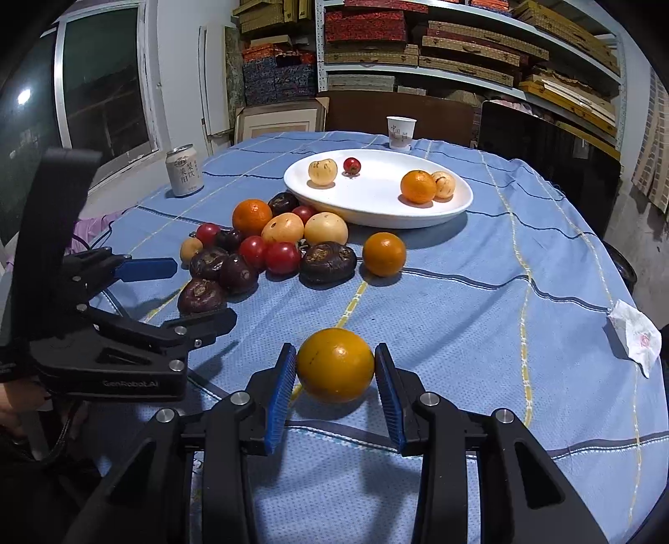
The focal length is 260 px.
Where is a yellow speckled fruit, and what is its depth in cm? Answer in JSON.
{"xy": [335, 361], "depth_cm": 10.6}
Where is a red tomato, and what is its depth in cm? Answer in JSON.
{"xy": [282, 257], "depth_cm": 21.3}
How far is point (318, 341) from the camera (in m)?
0.113
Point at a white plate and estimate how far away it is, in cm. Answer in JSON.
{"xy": [366, 199], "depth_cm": 32.2}
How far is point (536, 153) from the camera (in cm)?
90.5
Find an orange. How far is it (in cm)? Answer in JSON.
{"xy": [384, 252], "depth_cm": 20.5}
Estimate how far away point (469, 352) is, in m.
0.153
